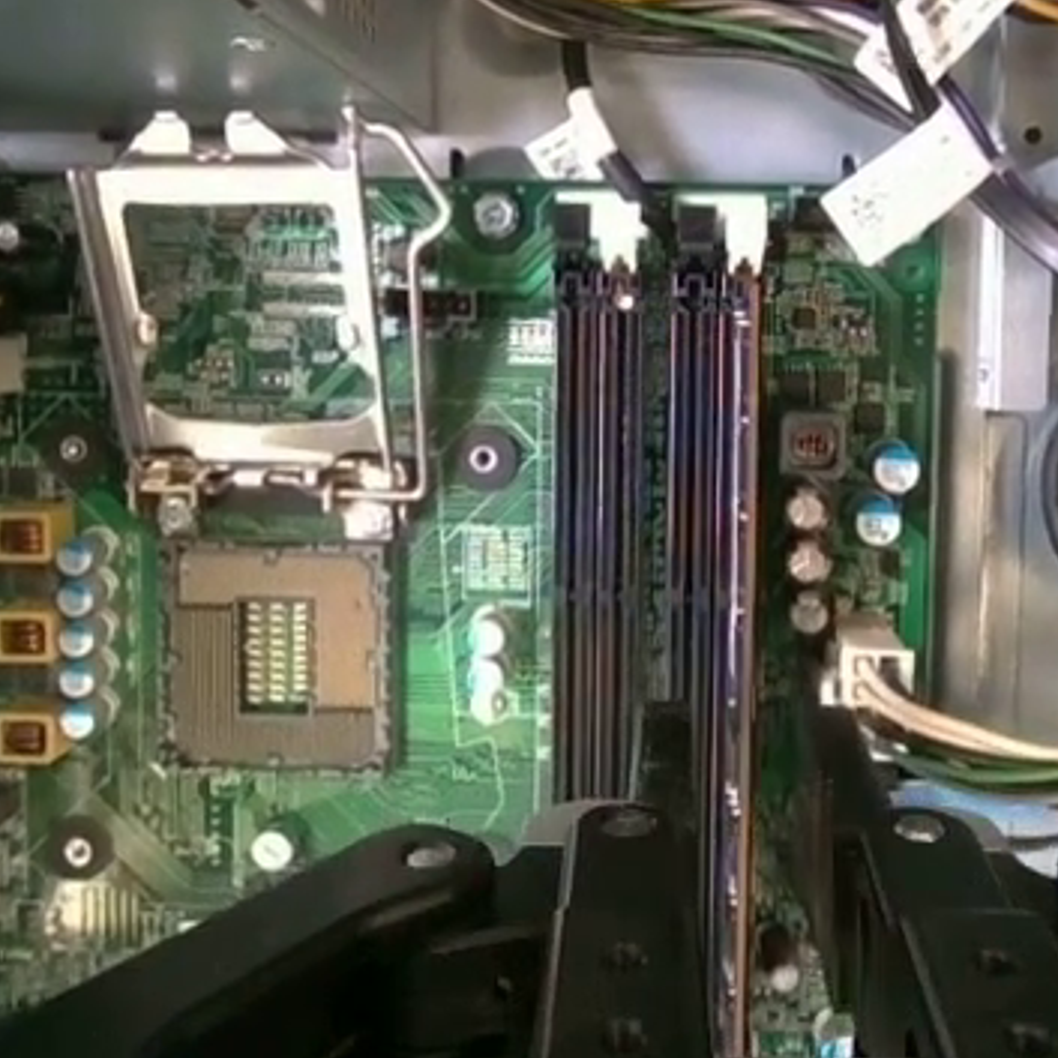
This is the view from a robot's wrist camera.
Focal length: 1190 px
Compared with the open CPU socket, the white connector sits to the right in the photo.
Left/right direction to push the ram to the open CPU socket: left.
